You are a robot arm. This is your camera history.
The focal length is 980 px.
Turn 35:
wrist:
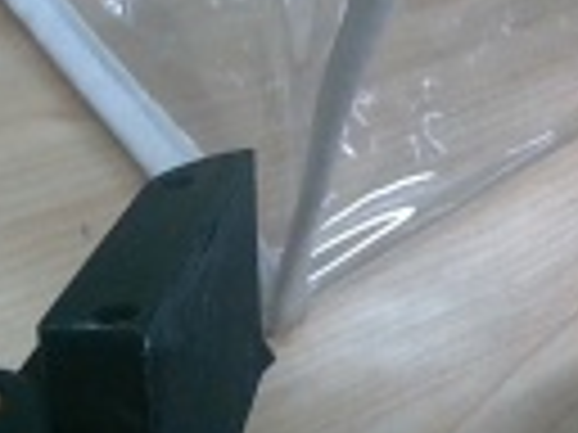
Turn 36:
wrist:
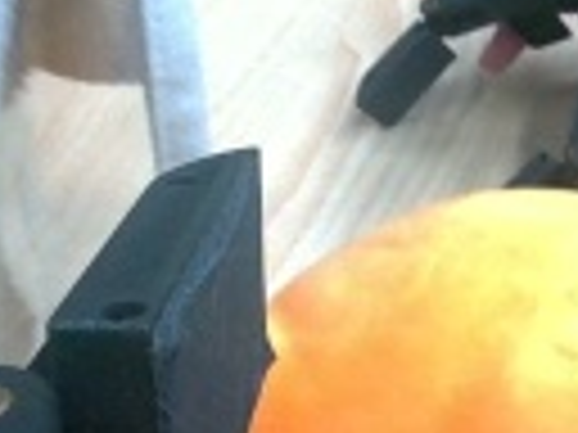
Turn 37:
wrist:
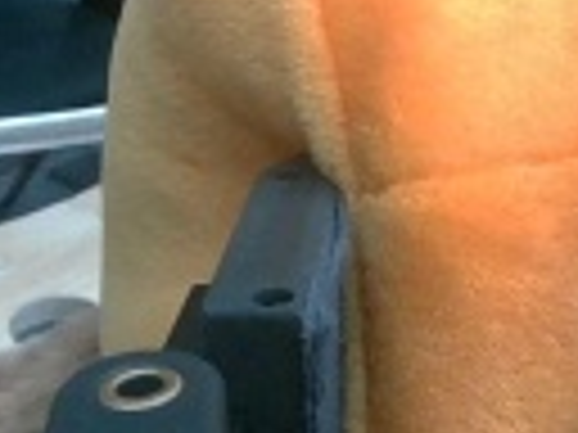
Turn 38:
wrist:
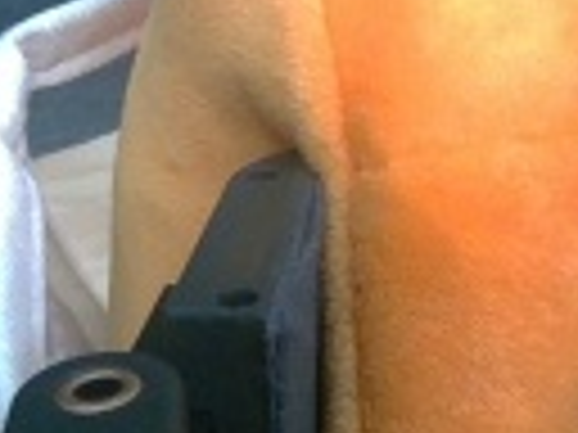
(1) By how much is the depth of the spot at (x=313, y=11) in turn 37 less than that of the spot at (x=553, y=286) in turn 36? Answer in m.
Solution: 0.100 m
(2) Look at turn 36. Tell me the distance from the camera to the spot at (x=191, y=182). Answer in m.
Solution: approximately 0.101 m
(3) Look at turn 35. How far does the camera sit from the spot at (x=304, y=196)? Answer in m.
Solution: approximately 0.204 m
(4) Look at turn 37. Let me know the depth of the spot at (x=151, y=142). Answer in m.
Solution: approximately 0.102 m
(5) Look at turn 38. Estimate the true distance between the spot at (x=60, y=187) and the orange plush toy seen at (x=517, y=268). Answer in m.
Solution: approximately 0.339 m
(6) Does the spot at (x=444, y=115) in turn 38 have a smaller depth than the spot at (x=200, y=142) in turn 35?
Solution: yes
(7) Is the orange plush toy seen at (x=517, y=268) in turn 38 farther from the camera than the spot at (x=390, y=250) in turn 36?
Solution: no
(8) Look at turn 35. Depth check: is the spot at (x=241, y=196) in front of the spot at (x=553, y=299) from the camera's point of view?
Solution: yes
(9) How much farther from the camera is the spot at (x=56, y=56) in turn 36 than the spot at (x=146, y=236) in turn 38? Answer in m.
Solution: 0.057 m
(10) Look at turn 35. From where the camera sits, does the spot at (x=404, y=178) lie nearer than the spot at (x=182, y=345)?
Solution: no
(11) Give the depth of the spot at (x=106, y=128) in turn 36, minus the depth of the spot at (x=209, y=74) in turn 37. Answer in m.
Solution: 0.293 m
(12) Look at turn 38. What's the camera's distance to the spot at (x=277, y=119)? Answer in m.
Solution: approximately 0.096 m
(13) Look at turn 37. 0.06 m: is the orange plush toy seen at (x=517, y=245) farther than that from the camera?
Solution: yes
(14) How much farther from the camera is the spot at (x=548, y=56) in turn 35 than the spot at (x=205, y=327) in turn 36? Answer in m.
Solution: 0.159 m
